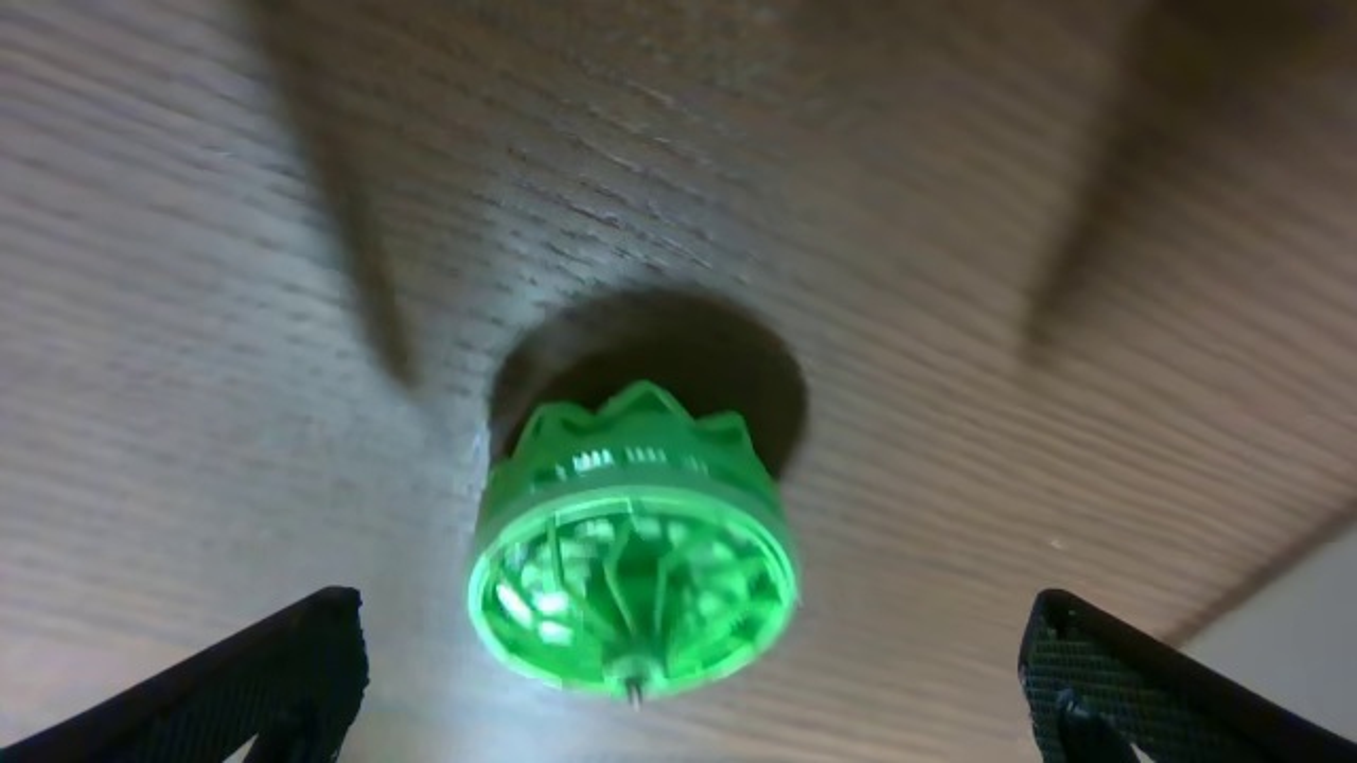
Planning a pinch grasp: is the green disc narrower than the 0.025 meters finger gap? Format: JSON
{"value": false}
